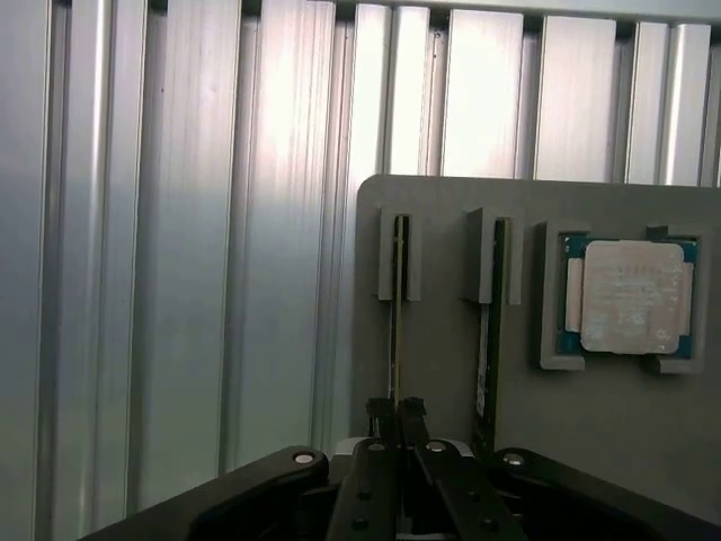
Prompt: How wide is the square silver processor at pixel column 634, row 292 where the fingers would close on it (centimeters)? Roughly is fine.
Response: 4

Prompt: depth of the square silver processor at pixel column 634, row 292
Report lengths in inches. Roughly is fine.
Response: 7

